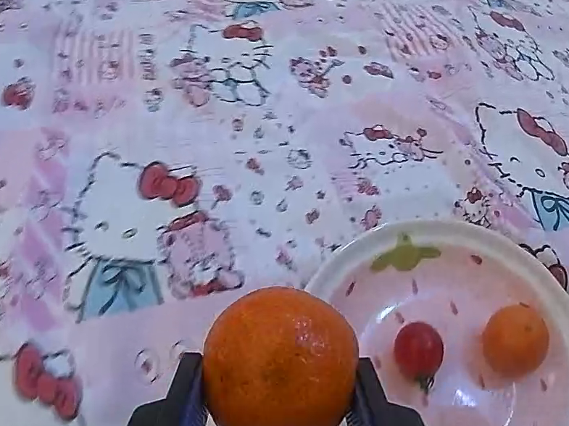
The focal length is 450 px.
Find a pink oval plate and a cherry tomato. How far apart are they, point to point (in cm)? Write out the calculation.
Pink oval plate: at (443, 272), depth ≈ 28.4 cm
Cherry tomato: at (418, 348), depth ≈ 23.6 cm
Offset across the image ≈ 5.2 cm
Depth offset = 28.4 − 23.6 = 4.8 cm
Straight-line distance = √(offset across the image² + depth offset²) = √(5.2² + 4.8²) = 7.1 cm
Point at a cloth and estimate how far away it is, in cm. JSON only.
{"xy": [133, 151], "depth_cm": 31.6}
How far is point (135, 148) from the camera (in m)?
0.318
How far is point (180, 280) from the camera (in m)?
0.254
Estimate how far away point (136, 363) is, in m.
0.234
